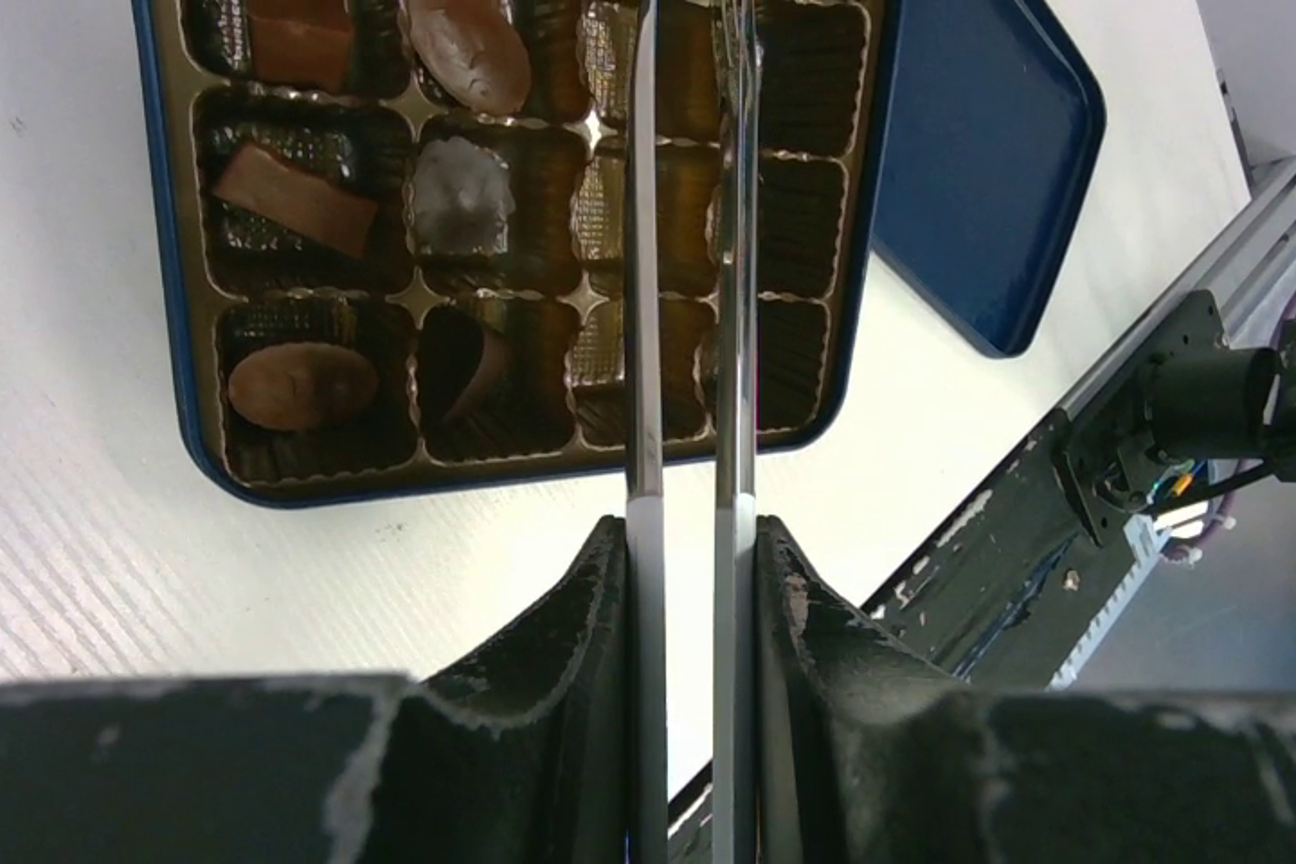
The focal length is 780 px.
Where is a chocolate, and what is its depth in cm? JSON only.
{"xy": [263, 184], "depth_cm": 16.4}
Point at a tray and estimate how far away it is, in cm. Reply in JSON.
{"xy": [999, 117], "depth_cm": 40.3}
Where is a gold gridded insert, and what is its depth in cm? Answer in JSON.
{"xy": [278, 288], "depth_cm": 16.9}
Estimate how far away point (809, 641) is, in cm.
8.6
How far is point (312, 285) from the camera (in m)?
0.173
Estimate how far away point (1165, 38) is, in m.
0.503
